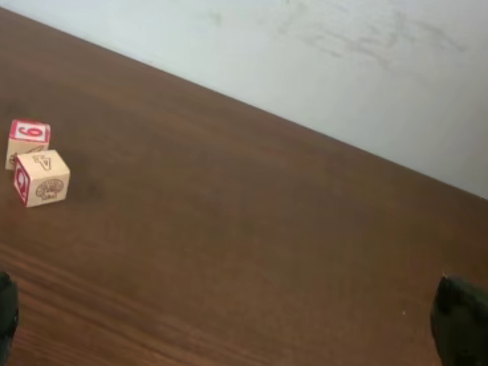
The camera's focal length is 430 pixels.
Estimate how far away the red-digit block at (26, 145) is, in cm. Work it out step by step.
Real size ≈ 3.0 cm
Edge pixels: (7, 143), (46, 148)
Size in the image = sqrt((46 - 7)^2 + (148 - 143)^2) = 39 px
Distance = focal length * real size / size in the image = 430 * 3.0 / 39 = 33.1 cm
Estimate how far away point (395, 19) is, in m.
0.56
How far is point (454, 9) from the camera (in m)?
0.55
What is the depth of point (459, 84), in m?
0.59
